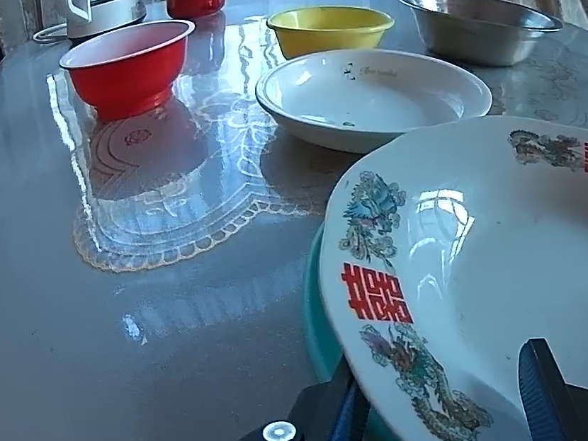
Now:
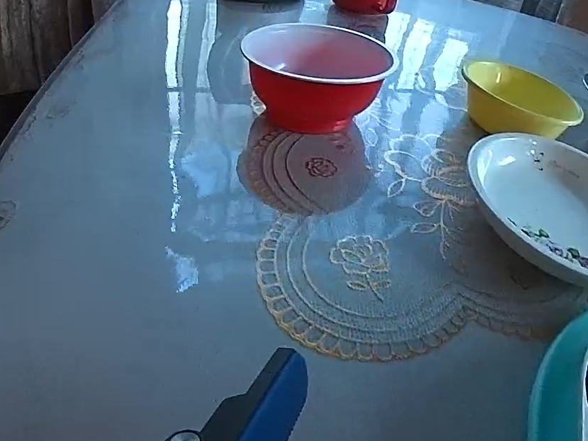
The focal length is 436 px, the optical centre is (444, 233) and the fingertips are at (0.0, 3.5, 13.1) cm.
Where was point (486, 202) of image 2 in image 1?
[278, 111]
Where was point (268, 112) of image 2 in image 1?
[97, 112]
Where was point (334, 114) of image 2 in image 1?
[148, 88]
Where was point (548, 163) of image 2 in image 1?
[360, 71]
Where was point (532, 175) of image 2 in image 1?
[341, 85]
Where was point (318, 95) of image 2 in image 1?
[126, 73]
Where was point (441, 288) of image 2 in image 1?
[235, 193]
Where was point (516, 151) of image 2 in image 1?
[314, 66]
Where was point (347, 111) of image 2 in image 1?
[159, 82]
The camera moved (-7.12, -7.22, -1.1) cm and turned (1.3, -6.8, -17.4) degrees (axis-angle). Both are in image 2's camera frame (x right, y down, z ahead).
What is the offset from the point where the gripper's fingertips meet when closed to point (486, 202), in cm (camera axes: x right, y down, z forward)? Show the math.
In image 1: (278, 111)
Lens distortion: too large to triangulate
Estimated depth ~ 24.5 cm
Right of the camera = (x - centre x) * depth / focal length = (486 - 444) * 24.5 / 436 = 2.4 cm
Down from the camera = (y - centre y) * depth / focal length = (202 - 233) * 24.5 / 436 = -1.7 cm
Offset = (right, down, depth) - fingertips = (2.4, -1.7, 24.5) - (0.0, 3.5, 13.1) = (2.4, -5.2, 11.4) cm
Would the fingertips close on that exact spot? no
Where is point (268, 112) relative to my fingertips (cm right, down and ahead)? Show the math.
In image 1: (97, 112)
Lens distortion: too large to triangulate
Estimated depth ~ 28.4 cm
Right of the camera ~ -12.6 cm
Down from the camera ~ -8.7 cm
Offset = (right, down, depth) - fingertips = (-12.6, -8.7, 28.4) - (0.0, 3.5, 13.1) = (-12.6, -12.2, 15.3) cm
Would the fingertips close on that exact spot? no
